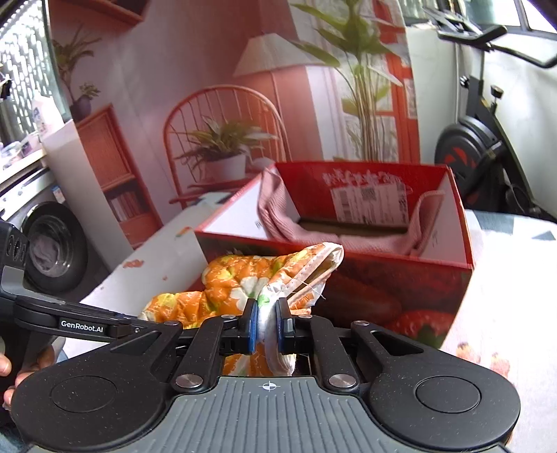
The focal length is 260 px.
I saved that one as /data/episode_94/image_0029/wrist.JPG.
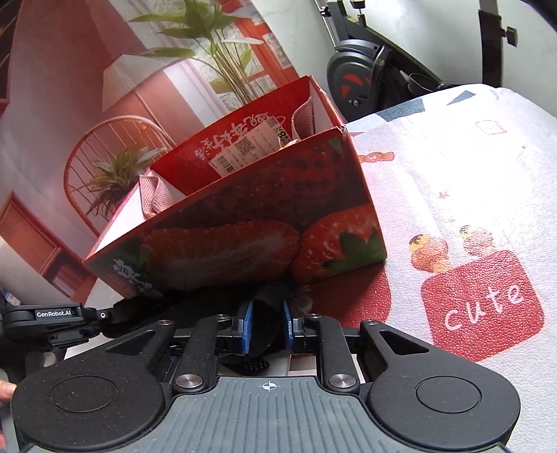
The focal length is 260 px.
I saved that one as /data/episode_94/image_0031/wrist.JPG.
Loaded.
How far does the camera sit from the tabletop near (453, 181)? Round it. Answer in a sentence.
It's roughly 22cm from the lens.
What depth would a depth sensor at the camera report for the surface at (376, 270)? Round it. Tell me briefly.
21cm.
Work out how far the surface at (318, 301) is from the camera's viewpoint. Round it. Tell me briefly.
Maybe 22cm.
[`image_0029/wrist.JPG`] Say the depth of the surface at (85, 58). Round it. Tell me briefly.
Roughly 58cm from the viewpoint.
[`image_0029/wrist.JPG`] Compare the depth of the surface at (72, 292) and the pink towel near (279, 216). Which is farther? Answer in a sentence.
That would be the surface at (72, 292).
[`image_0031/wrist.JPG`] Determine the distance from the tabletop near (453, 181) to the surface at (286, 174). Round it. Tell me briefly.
roughly 20cm
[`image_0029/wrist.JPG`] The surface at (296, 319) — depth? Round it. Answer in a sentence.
Its depth is about 10cm.
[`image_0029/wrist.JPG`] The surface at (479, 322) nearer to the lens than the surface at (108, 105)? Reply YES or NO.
YES
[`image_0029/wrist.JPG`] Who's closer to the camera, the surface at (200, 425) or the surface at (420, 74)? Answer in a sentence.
The surface at (200, 425) is the nearer one.
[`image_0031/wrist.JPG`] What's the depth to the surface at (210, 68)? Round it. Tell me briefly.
Roughly 68cm from the viewpoint.
